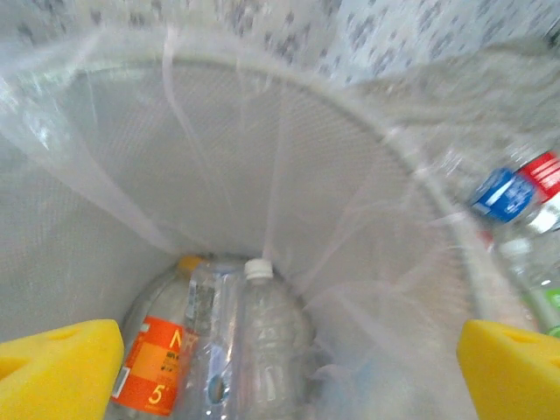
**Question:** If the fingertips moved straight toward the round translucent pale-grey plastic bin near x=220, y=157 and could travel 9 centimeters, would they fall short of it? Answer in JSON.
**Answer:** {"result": true}

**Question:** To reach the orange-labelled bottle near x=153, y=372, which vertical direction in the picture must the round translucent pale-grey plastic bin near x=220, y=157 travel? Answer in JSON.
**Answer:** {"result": "down"}

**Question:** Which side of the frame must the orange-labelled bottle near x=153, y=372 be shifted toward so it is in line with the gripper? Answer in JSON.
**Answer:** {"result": "right"}

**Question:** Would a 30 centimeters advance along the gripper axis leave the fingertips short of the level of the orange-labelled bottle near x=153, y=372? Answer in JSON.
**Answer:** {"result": false}

